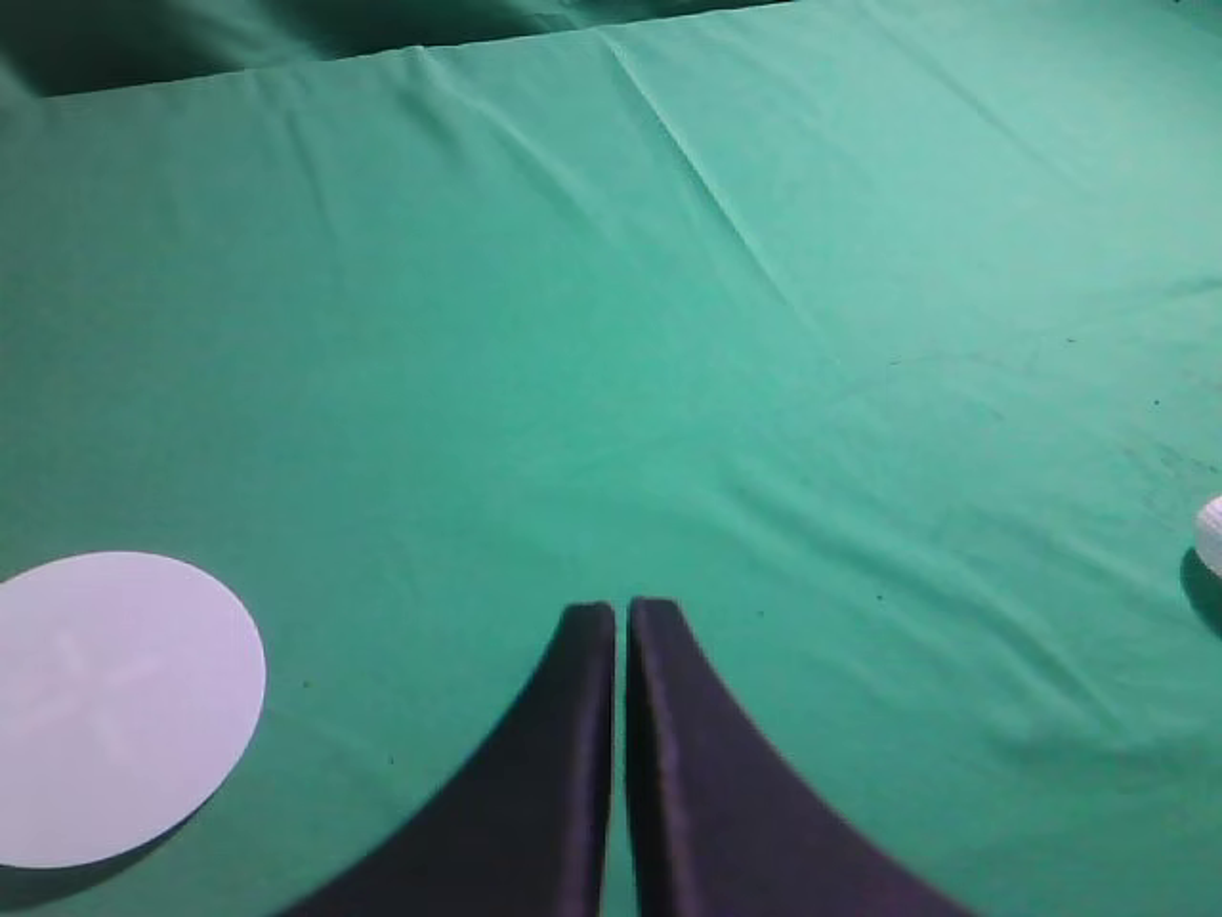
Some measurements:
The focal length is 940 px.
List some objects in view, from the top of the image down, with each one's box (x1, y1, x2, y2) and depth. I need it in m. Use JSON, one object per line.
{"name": "white object", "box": [1195, 497, 1222, 577], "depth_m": 0.423}
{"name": "white object", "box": [0, 552, 265, 867], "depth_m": 0.350}

